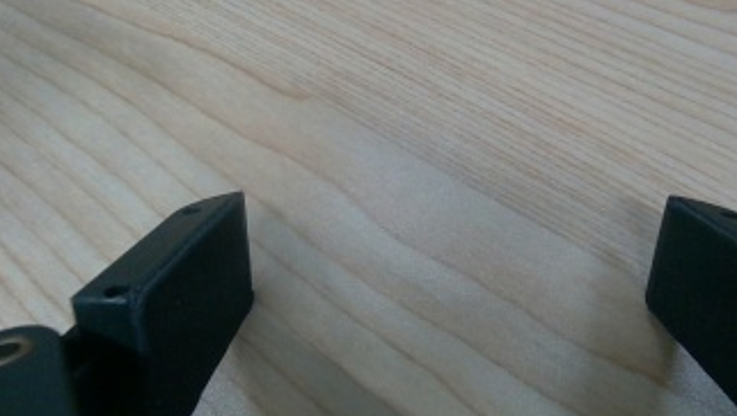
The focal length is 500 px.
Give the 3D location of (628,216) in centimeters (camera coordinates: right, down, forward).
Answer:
(5.8, 0.2, 10.6)

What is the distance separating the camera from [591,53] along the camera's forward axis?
5.02 inches

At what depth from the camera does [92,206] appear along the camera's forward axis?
115 mm

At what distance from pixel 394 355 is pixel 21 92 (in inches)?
4.55

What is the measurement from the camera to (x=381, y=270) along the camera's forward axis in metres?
0.104

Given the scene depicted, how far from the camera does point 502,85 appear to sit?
4.90 inches

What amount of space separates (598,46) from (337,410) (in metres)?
0.111

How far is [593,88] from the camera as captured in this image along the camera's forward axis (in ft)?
0.402

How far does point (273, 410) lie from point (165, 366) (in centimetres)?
3.5

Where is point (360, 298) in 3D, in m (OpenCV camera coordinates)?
(-0.001, 0.018, 0.102)

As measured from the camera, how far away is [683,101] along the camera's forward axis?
4.69 inches

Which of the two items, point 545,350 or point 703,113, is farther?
point 703,113

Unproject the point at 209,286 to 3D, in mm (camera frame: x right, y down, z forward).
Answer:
(-23, 12, 75)

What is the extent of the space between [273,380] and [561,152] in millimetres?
81

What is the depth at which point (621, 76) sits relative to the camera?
0.405 ft

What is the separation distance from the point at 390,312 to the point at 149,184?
0.063 meters

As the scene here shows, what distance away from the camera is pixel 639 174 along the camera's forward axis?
0.111 metres

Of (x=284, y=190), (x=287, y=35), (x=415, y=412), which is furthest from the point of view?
(x=287, y=35)

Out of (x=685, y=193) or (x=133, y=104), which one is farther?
(x=133, y=104)

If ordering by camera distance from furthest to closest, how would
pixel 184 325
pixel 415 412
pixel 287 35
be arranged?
pixel 287 35 > pixel 415 412 > pixel 184 325

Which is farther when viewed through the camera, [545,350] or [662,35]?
[662,35]

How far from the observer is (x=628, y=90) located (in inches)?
4.78

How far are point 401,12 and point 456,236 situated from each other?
0.227 ft
